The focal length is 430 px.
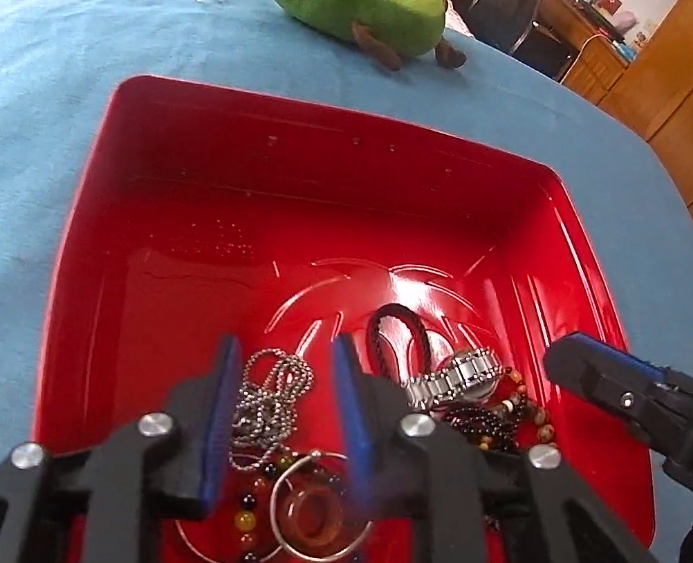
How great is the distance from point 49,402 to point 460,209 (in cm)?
23.6

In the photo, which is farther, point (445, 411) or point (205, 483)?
point (445, 411)

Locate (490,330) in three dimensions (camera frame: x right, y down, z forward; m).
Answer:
(0.088, 0.031, 0.248)

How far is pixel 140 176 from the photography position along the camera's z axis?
0.604 feet

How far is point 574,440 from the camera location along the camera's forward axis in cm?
21.2

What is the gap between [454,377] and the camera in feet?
0.67

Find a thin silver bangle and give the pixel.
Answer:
(281,489)

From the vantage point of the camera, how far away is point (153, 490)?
0.06 m

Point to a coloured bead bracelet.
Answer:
(247, 523)

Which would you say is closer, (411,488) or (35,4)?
(411,488)

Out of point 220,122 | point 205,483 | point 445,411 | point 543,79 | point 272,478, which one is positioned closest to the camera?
point 205,483

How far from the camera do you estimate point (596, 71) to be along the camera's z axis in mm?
1723

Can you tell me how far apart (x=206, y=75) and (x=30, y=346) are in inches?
8.25

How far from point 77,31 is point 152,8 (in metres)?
0.07

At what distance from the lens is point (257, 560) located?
0.14m

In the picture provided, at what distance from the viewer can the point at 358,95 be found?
0.31m

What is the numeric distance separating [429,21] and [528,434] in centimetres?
33.0

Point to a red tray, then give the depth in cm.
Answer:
(313, 149), 20.0 cm

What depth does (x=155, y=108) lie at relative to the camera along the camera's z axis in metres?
0.16

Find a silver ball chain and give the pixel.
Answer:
[274, 399]

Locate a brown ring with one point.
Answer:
(316, 513)

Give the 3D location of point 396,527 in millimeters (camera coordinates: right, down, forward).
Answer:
(26, 112, 171)
